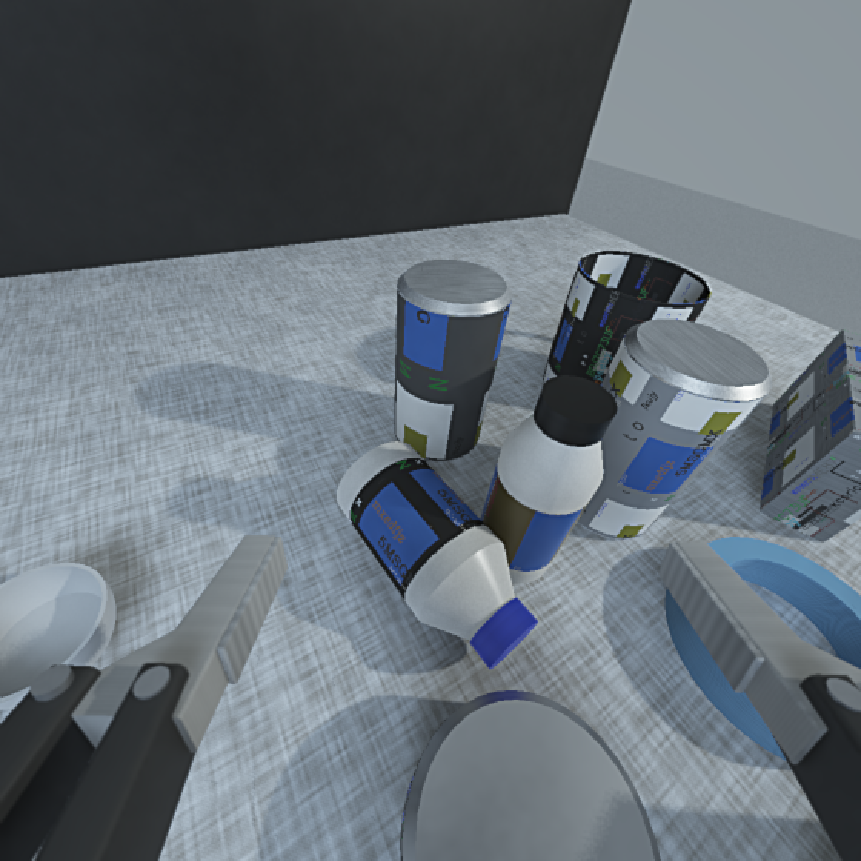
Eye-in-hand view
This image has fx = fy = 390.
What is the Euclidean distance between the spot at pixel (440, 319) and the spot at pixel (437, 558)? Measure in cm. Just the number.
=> 11.8
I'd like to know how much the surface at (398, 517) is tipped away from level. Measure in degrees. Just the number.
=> 31
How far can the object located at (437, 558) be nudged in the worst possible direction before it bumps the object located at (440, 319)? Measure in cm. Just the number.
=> 2.2
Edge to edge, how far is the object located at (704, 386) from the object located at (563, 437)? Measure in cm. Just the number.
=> 2.2
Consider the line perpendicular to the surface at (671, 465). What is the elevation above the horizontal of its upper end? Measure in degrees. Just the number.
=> 0
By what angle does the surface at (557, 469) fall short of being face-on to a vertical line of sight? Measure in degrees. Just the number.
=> 66
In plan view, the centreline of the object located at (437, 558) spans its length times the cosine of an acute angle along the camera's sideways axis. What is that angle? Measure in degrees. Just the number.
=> 53
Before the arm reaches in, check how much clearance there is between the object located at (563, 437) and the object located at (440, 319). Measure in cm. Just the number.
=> 4.9
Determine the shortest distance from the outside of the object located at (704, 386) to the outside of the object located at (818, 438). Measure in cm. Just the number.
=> 8.0
